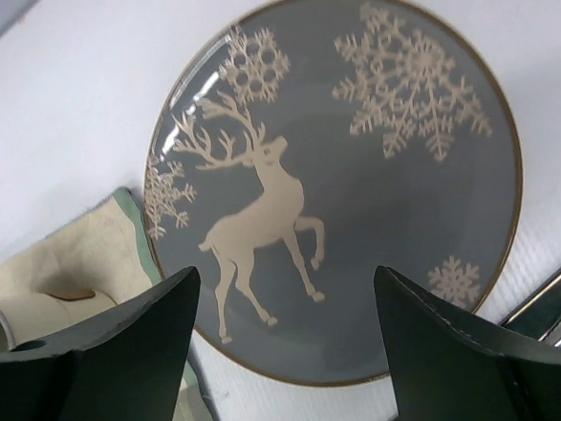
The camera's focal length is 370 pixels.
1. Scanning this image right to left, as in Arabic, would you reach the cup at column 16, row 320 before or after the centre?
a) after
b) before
a
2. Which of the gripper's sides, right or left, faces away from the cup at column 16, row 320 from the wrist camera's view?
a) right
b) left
a
